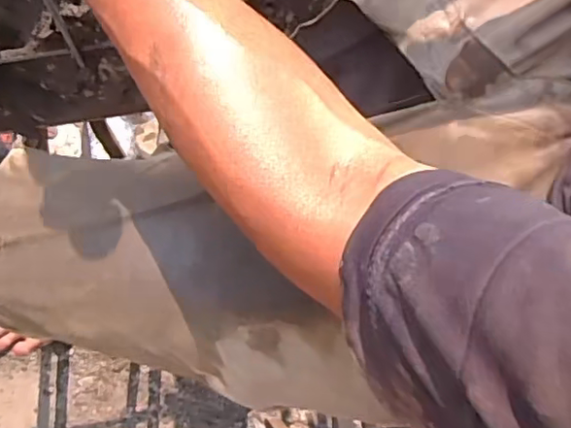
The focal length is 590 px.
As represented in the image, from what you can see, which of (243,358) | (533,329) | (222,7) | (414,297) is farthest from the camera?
(243,358)

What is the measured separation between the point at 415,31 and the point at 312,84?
15.1 centimetres

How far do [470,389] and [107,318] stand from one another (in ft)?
0.80

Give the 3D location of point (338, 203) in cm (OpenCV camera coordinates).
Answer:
(2.0, -0.5, 24.2)

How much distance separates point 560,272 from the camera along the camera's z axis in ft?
0.58

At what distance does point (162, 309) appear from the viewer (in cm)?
35.5

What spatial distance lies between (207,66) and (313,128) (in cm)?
5.5

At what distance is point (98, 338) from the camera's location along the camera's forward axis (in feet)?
1.23

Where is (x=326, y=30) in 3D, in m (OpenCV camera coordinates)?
(0.030, -0.135, 0.431)

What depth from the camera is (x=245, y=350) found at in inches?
13.87

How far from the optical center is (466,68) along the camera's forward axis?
1.242 ft

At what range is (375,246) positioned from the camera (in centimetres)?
21.4

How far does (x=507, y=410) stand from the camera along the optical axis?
6.95 inches

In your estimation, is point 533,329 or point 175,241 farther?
point 175,241

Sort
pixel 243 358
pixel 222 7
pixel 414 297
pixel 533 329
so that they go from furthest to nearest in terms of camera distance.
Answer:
1. pixel 243 358
2. pixel 222 7
3. pixel 414 297
4. pixel 533 329

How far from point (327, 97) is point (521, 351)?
14.3cm

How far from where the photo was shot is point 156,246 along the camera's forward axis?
360 millimetres

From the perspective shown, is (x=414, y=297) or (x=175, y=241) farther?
(x=175, y=241)

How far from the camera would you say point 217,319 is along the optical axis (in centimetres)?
35.1

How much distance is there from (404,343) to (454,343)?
0.83 inches

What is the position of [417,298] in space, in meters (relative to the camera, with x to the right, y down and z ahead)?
(0.040, 0.026, 0.198)

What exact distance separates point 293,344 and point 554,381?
0.20 m
